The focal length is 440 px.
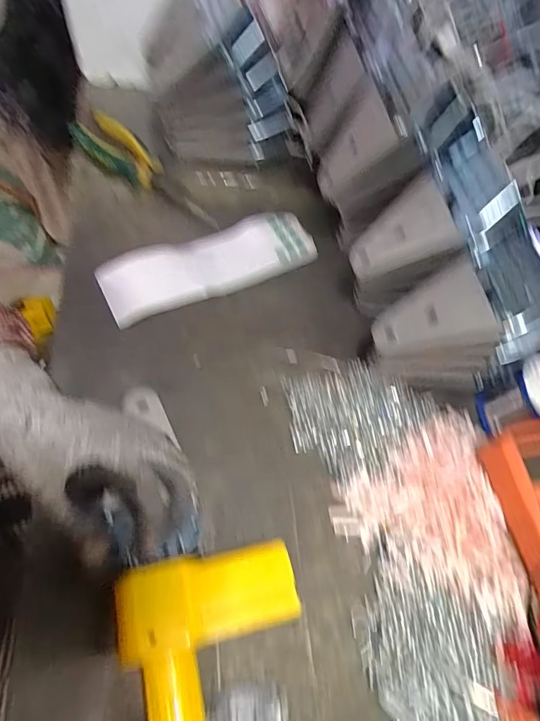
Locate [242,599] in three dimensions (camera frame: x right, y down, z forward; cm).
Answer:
(-1.7, 15.1, 27.7)

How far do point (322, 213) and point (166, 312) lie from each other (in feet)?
0.753

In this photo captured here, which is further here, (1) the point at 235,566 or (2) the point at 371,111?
(2) the point at 371,111

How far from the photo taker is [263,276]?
1.485 feet

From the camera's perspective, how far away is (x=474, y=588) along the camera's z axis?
0.329 meters

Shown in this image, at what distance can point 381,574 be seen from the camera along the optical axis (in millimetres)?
342

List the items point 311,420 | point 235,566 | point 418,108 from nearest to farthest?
point 235,566
point 418,108
point 311,420

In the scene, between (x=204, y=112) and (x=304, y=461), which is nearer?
(x=304, y=461)

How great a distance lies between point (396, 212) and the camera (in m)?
0.375

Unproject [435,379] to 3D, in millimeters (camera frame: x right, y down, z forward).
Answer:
(154, 17, 410)

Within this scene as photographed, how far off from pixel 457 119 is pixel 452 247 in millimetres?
94

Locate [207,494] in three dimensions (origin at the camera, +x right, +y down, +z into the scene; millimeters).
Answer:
(-50, 108, 355)

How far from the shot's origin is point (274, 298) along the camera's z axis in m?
0.442

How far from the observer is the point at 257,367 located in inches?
15.94

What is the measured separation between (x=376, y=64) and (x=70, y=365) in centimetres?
36.2

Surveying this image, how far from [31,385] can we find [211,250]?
0.222 metres

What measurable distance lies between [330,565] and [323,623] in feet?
0.130

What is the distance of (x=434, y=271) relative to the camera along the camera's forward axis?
0.371m

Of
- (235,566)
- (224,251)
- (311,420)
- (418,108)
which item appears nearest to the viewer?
(235,566)

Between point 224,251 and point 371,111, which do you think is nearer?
point 371,111

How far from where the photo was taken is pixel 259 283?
1.467 feet

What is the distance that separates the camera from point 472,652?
313 mm

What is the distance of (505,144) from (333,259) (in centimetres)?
18.1
